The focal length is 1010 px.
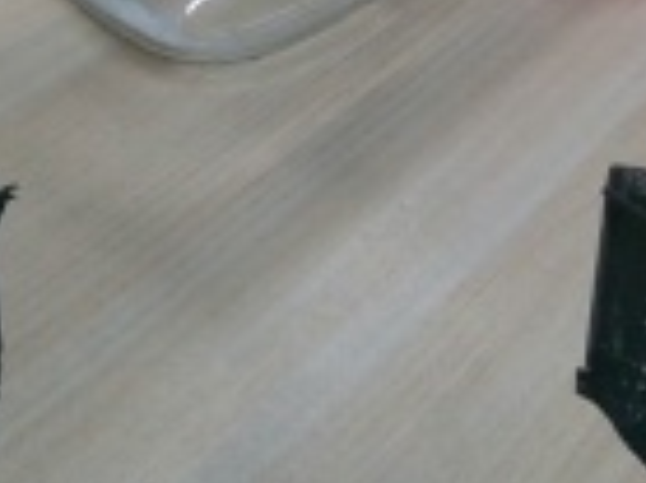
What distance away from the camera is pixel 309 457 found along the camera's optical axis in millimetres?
140

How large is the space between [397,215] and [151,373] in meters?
0.049

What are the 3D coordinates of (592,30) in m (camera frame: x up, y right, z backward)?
(0.042, 0.053, -0.204)

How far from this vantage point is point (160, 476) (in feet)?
0.447

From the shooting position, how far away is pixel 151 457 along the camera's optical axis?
13.8cm

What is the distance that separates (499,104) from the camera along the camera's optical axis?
0.188 m

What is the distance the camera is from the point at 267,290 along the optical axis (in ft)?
0.515

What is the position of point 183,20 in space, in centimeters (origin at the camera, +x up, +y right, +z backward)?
(4.1, -2.6, -18.5)

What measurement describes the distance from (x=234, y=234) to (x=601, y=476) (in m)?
0.064

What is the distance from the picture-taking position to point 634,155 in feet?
0.599

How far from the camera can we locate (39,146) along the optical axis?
17.1 centimetres

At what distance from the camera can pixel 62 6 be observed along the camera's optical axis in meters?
0.196

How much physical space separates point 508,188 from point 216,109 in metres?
0.053

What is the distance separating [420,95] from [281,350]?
0.062m

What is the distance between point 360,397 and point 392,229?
0.032m

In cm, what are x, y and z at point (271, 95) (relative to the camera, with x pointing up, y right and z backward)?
(2.7, -1.0, -18.5)

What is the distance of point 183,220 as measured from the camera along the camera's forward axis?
16.4 centimetres
